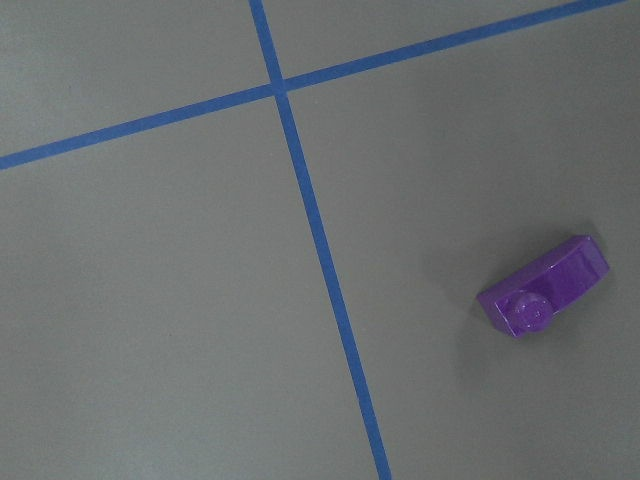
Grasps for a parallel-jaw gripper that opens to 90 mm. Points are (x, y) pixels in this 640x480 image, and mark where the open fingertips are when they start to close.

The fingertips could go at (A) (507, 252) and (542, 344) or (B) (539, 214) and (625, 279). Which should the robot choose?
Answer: A

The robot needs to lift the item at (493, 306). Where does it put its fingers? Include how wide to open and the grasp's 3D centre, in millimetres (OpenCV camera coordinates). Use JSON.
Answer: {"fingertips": [[531, 254], [570, 318]], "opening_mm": 56, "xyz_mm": [171, 33, 344]}

